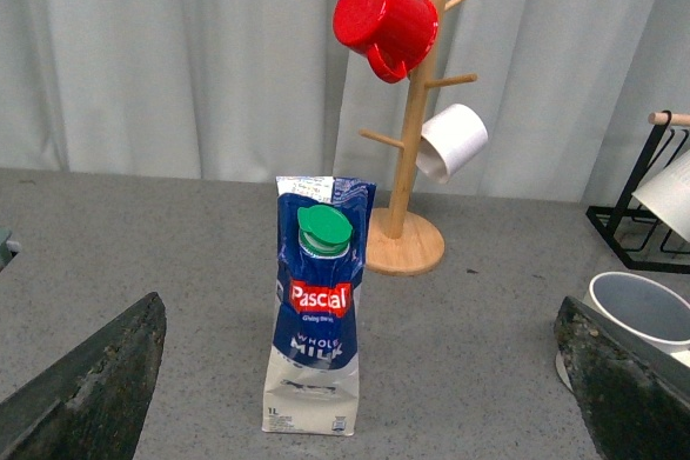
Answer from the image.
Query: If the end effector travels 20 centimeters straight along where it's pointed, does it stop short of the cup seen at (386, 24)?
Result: Yes.
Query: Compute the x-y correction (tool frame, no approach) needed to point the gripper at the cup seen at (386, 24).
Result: 5.1 centimeters right, 1.8 centimeters up.
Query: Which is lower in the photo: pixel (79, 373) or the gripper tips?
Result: Pixel (79, 373).
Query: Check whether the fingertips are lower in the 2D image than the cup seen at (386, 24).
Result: Yes.
